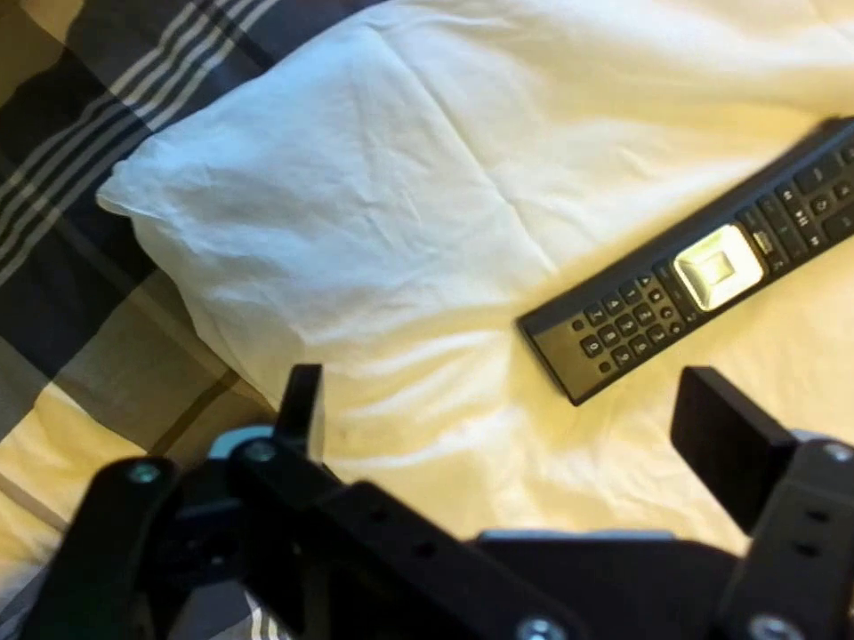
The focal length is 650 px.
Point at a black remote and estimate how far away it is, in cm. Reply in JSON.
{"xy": [832, 188], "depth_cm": 31.9}
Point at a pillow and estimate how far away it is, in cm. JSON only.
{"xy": [479, 139], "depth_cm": 33.4}
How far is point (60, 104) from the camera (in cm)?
39.9
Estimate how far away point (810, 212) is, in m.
0.32
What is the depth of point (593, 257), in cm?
33.8
